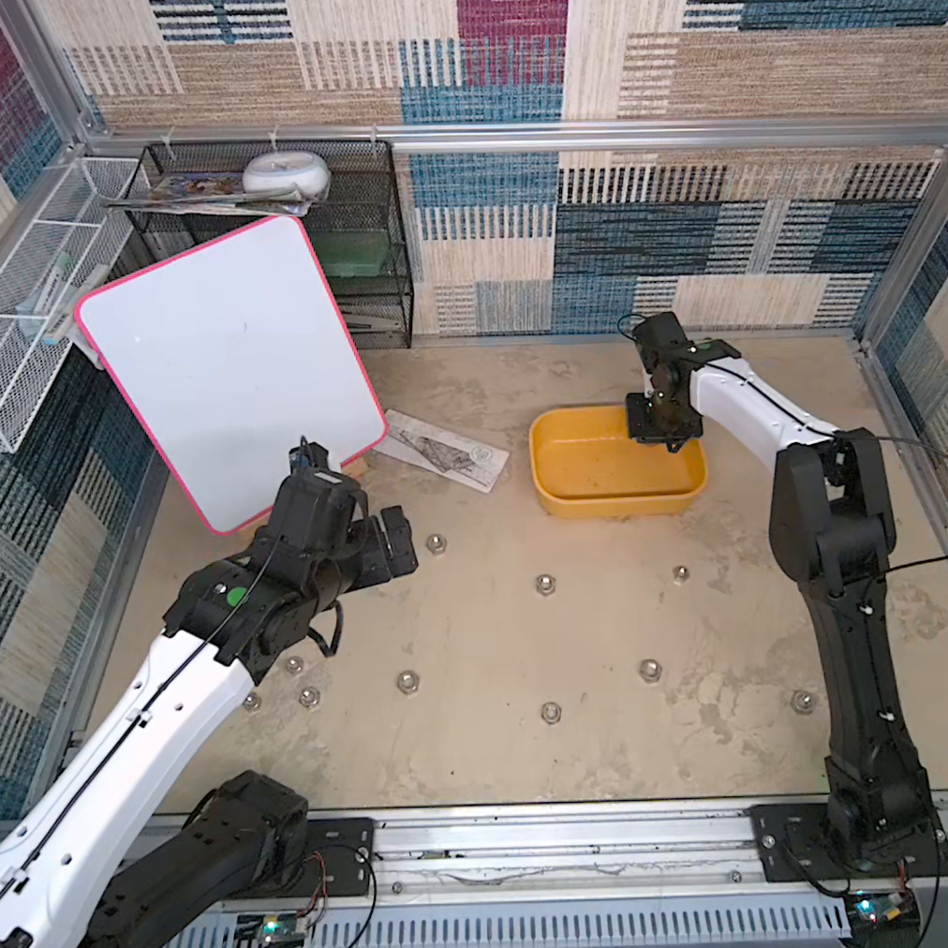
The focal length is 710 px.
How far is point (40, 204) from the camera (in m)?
0.85
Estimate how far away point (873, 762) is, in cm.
65.2
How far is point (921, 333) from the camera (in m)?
1.13
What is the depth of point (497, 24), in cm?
85.6
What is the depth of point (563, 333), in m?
1.27
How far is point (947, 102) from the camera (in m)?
0.95
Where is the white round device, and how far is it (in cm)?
(295, 173), 90.4 cm
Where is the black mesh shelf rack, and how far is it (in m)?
(344, 194), 1.044 m
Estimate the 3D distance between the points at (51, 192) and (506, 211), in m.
0.59
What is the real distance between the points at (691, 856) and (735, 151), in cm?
88.7
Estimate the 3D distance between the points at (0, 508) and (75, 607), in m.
0.20
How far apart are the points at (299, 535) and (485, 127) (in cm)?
65.1
